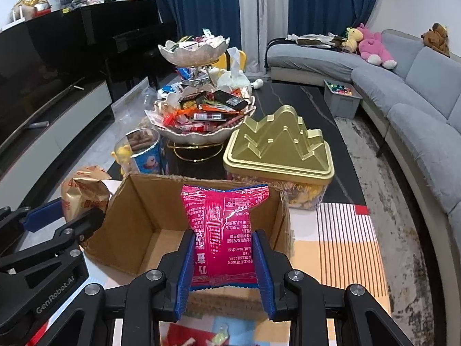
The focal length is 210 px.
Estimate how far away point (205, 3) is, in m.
1.760
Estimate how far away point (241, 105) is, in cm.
48.8
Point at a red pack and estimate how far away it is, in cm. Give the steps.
Location: (218, 215)
Edge pixels: (224, 191), (225, 285)
Size in pixels = sqrt((225 - 224)**2 + (285 - 191)**2) = 94 px
True size ~ 5.6 cm
Depth = focal length * true size / size in pixels = 210 * 5.6 / 94 = 12.5 cm
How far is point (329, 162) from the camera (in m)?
0.353
